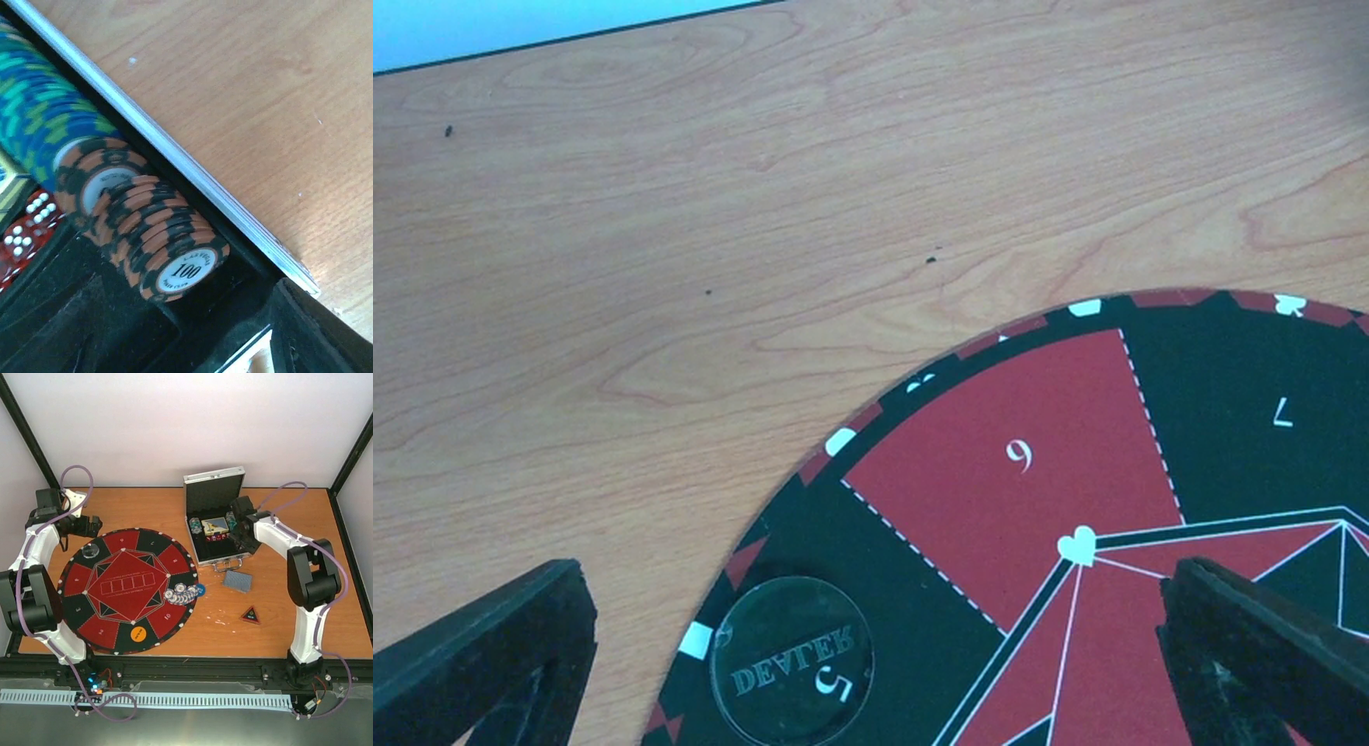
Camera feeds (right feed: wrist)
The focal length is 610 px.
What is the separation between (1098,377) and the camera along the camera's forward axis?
26.7 cm

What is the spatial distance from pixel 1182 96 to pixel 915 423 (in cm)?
23.2

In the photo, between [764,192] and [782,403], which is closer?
[782,403]

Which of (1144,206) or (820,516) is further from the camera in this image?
(1144,206)

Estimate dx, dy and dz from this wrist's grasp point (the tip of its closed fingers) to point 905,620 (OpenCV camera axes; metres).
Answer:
(0.014, 0.060, 0.139)

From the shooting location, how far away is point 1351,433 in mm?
260

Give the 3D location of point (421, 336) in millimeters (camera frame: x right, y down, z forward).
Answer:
(-200, -17, 271)

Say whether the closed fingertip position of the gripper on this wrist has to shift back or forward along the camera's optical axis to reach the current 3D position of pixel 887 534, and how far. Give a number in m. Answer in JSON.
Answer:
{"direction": "forward", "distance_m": 0.149}

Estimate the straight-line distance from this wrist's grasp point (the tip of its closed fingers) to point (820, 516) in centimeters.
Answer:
15.4

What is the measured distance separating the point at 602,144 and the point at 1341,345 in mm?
365

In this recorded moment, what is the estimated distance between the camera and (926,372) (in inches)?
10.51

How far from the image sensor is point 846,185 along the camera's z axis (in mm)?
299

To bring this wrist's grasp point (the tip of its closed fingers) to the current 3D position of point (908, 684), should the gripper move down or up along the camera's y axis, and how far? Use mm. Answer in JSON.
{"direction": "down", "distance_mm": 82}

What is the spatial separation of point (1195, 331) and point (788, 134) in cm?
21.8

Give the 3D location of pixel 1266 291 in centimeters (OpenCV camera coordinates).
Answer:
(18.9, -3.9, 28.4)

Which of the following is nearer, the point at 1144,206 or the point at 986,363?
the point at 986,363

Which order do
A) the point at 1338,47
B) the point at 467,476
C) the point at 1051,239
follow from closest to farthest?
1. the point at 467,476
2. the point at 1051,239
3. the point at 1338,47

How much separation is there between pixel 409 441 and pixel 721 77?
230 millimetres

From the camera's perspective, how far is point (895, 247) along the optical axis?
0.946 feet

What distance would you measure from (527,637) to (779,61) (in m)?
0.318

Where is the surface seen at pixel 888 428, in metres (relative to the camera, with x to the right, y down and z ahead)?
(0.010, 0.023, 0.259)

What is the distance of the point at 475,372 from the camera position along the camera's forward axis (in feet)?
0.874

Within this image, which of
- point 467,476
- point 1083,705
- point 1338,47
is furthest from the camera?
point 1338,47

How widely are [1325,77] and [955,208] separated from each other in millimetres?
222

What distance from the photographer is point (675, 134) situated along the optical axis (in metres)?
0.308

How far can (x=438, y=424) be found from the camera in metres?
0.259

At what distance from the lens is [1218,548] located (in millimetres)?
244
